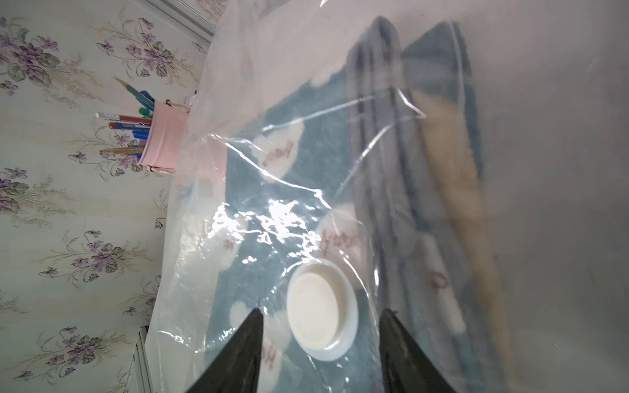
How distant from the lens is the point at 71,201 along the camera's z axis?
45.9 cm

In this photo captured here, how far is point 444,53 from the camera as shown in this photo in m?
0.13

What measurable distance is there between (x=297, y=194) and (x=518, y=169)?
0.13 meters

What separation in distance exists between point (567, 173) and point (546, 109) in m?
0.03

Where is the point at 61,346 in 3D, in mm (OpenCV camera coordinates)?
(-565, 314, 489)

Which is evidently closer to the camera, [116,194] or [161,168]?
[161,168]

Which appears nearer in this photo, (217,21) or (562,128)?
(562,128)

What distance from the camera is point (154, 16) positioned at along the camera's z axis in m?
0.49

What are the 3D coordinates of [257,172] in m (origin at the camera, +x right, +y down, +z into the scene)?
(-0.052, -0.019, 0.197)

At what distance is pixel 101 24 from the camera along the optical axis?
0.44 meters

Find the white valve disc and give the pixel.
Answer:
(320,307)

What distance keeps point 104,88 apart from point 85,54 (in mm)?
58

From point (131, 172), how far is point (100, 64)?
21.1 centimetres

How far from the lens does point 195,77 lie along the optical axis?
56.9cm

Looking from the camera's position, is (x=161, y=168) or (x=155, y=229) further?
(x=155, y=229)

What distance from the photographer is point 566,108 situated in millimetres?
107

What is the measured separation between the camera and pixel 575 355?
0.10 meters

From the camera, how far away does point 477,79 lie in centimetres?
12.6
